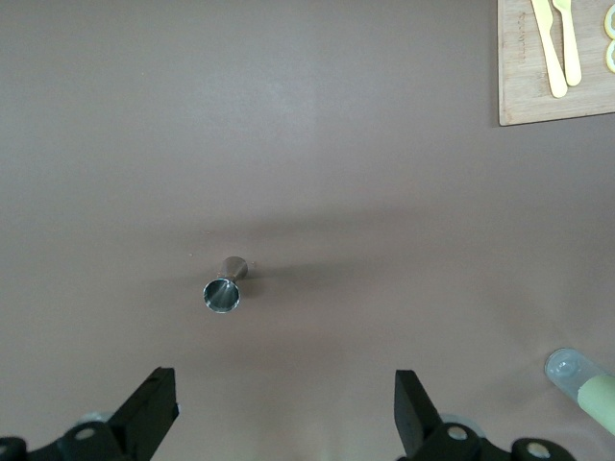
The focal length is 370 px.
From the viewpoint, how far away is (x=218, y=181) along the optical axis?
566mm

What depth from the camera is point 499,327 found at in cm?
65.6

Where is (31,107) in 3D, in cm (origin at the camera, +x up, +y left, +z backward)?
(18.1, 39.7, -52.4)

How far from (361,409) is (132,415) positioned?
641 millimetres

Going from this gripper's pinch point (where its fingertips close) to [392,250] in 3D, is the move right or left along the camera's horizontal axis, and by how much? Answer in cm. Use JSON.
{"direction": "right", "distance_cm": 14.4}

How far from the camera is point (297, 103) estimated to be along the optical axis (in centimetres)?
54.6

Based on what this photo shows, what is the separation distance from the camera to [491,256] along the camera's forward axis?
623mm

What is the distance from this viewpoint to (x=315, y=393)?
66.5 cm

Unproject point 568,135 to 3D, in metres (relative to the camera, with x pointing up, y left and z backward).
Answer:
(0.156, -0.406, -0.582)

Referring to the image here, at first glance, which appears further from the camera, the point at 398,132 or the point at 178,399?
the point at 178,399

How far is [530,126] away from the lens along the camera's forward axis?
0.57 meters

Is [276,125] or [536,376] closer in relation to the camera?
[276,125]

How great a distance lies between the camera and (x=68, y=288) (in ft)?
1.94

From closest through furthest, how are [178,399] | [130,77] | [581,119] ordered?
1. [130,77]
2. [581,119]
3. [178,399]

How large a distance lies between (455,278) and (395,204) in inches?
6.61

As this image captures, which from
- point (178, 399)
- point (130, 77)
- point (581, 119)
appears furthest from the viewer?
point (178, 399)

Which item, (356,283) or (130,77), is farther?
(356,283)

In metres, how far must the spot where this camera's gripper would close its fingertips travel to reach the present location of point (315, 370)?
0.52

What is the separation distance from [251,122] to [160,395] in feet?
1.55

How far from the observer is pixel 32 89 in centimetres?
51.9

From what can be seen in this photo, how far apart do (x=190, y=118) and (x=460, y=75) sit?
40.5cm

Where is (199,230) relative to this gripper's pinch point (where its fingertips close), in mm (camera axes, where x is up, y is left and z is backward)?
(70, 164, -417)

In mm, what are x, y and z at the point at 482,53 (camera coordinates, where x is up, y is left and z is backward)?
(268, -254, -545)

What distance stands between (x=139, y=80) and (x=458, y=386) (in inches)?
28.92

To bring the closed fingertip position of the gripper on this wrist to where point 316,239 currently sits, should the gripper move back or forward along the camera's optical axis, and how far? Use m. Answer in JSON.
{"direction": "forward", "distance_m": 0.433}

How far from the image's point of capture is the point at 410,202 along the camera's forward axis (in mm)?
592

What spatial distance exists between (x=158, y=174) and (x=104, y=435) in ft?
1.67
